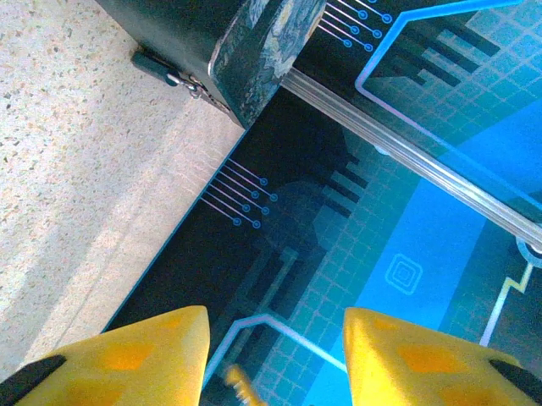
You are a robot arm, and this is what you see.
What's the distance to the small dark padlock near <154, 64> from the camera position?

214 millimeters

Depth of pixel <436, 185> from the viewer?

809 millimeters

Checking: how far is pixel <207, 205> from my camera right now?

727 millimeters

What's the range from the camera to the painted tin near <258, 42>?

182 millimeters

How far from the camera would you say pixel <288, 164> is?

774 millimeters

does pixel <338, 13> sit further than 400 millimeters away from the lens
(Y/N)

Y

What's the depth of pixel <438, 211> in this frame?

796 millimeters

Depth reading at pixel <235, 18>?

137 millimeters

